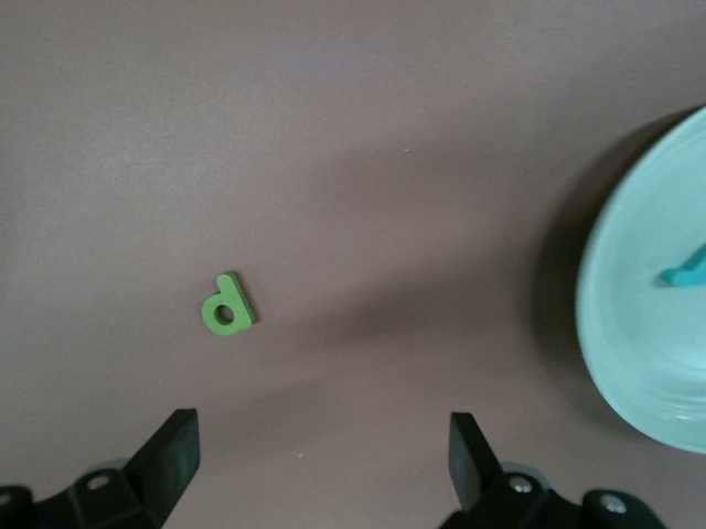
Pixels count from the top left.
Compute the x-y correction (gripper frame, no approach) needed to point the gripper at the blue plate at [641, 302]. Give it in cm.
right 16.9 centimeters; up 3.2 centimeters
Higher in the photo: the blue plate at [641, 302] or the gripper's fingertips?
the blue plate at [641, 302]
